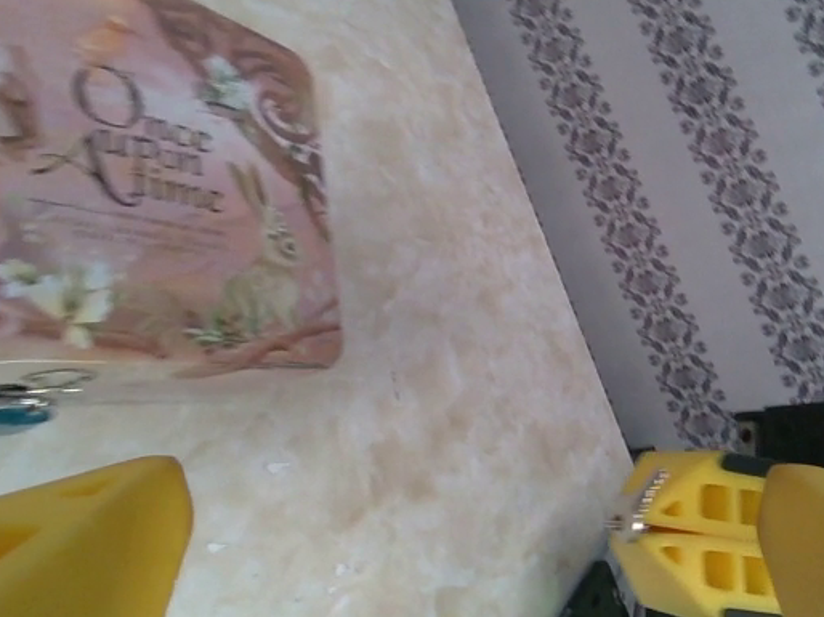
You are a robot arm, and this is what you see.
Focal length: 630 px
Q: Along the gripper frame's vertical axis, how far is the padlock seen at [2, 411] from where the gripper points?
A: down: 0.074 m
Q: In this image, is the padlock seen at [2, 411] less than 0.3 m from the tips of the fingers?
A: yes
